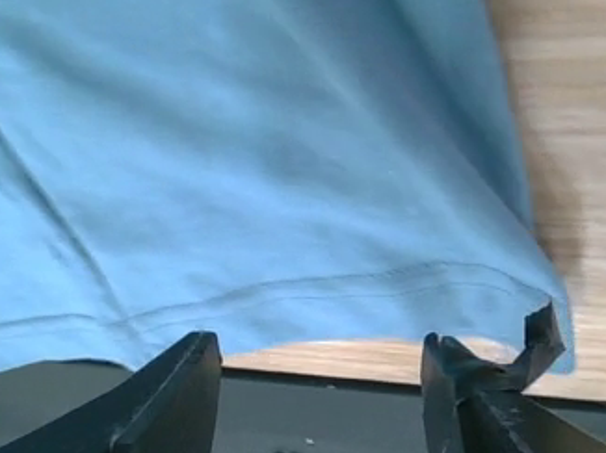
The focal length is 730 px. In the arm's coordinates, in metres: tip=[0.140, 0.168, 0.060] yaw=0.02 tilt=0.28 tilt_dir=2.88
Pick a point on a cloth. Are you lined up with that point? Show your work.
Cloth: pixel (99, 84)
Where the gripper would land: (370, 203)
Offset right in the picture: about -0.070 m
Offset up in the picture: about 0.020 m
Picture right, in the arm's axes = (cos(yaw), sin(yaw)) = (cos(0.02), sin(0.02)) = (1.000, 0.020)
Picture up, in the arm's axes = (-sin(yaw), cos(yaw)) = (-0.020, 1.000)
Move = offset right * picture right + offset up * picture up = -0.070 * (1.000, 0.020) + 0.020 * (-0.020, 1.000) = (-0.070, 0.019) m
New position = tip + move = (0.140, 0.168) + (-0.070, 0.019) = (0.070, 0.187) m
Distance to move = sqrt((-0.070)^2 + 0.019^2) = 0.073 m
Lined up (within 0.02 m)? 0.073 >= 0.02, so no
